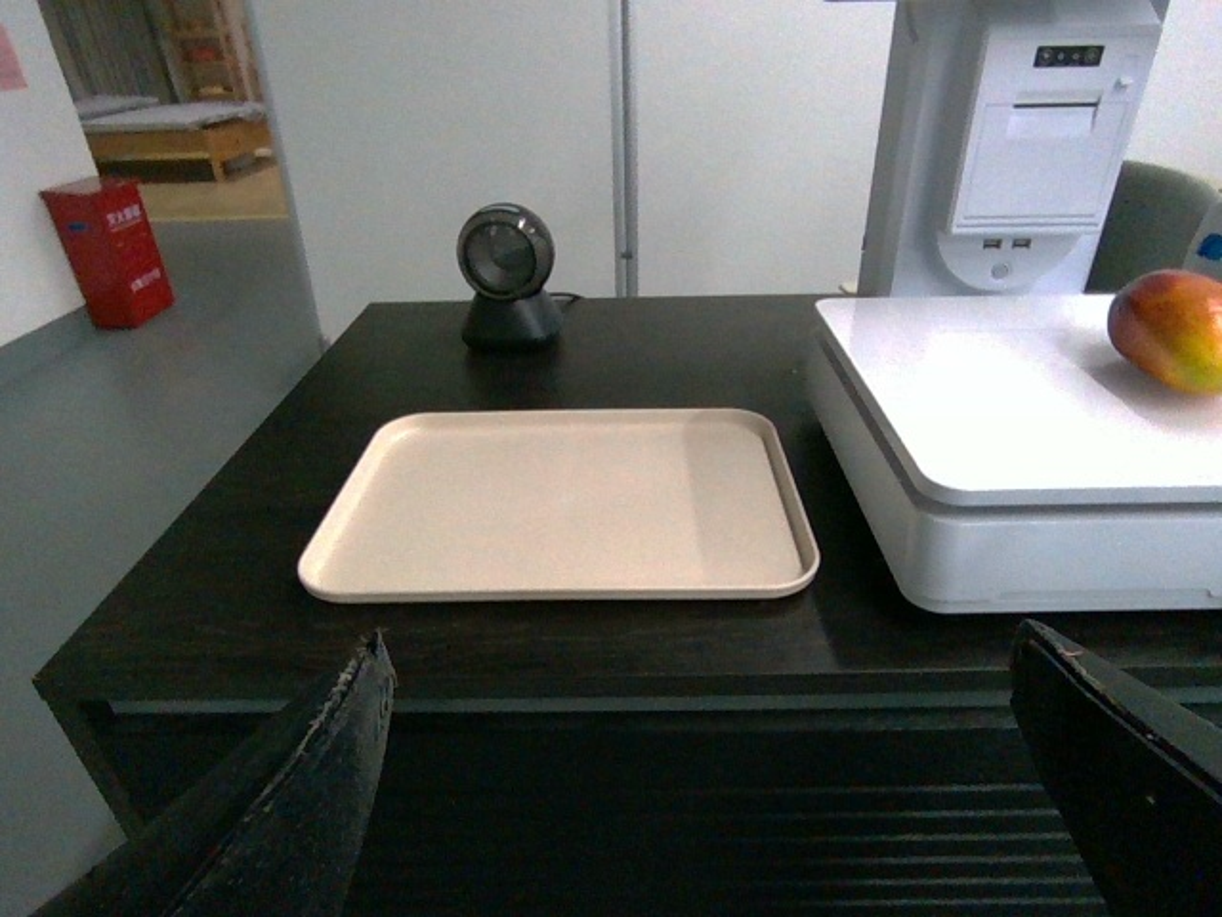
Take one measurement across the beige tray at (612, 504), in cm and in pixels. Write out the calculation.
True span ≈ 29.8 cm
Edge pixels: (330, 508), (798, 502)
Span in the image = √((798 − 330)² + (508 − 502)²) = 468 px
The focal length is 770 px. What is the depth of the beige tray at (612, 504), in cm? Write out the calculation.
Depth = focal length × true span / span in the image = 770 × 29.8 / 468 = 49.0 cm
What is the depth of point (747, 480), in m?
0.524
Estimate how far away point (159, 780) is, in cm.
41.0
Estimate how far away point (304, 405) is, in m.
0.651
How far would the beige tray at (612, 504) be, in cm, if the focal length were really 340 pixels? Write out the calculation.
Depth = focal length × true span / span in the image = 340 × 29.8 / 468 = 21.6 cm
